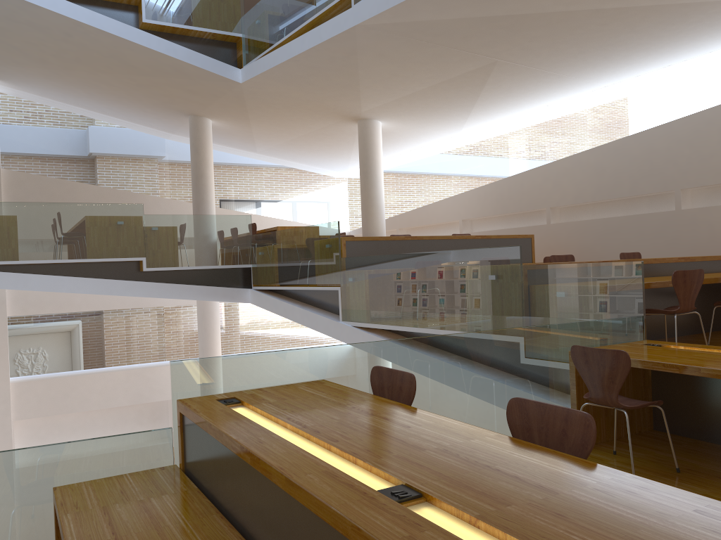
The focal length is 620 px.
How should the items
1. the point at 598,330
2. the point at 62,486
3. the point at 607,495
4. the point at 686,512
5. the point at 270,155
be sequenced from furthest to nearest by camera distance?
the point at 270,155 > the point at 598,330 > the point at 62,486 > the point at 607,495 > the point at 686,512

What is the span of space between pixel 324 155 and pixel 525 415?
12.4 m

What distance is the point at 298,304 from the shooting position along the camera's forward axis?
861 cm

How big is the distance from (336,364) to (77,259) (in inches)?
251

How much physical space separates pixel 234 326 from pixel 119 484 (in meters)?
11.9

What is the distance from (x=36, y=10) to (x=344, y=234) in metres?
5.84

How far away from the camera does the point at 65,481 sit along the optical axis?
2.78 m

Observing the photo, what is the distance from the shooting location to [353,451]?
1.96 m

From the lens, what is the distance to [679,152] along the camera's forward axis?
7.93 m

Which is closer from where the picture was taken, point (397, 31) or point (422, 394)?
point (422, 394)

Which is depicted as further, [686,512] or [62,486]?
[62,486]

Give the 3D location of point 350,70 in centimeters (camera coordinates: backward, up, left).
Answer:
(-858, 274, 14)

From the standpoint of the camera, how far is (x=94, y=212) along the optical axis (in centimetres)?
860

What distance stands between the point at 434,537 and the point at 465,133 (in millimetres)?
10946

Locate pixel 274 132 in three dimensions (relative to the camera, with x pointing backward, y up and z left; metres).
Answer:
(-12.53, 2.76, 1.73)

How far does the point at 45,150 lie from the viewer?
41.1ft

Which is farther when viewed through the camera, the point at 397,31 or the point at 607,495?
the point at 397,31

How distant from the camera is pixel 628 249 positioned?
863 cm

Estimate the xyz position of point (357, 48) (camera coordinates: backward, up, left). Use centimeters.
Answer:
(-772, 274, 4)

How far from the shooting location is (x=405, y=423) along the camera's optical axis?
7.46 ft

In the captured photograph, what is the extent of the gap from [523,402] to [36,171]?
12667 millimetres

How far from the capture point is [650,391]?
4.23 m

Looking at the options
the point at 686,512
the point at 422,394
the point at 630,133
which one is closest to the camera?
the point at 686,512
